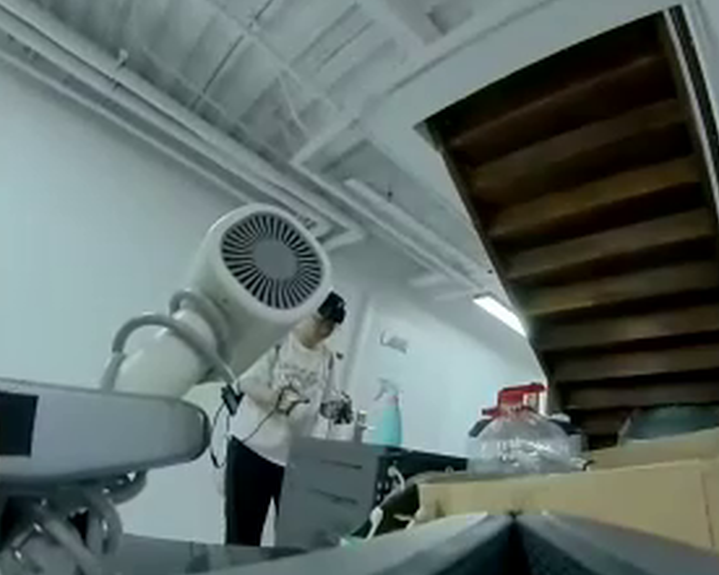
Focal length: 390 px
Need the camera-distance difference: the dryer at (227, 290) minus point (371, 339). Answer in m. -2.99 m
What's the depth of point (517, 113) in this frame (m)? 1.67 m
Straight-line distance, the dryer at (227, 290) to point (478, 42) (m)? 1.63 m
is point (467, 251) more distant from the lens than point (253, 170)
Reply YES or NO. YES
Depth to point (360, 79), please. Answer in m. 2.01 m
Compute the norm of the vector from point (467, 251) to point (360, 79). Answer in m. 1.44 m
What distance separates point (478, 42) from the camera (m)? 1.40 m
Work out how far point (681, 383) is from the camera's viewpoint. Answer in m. 1.75 m
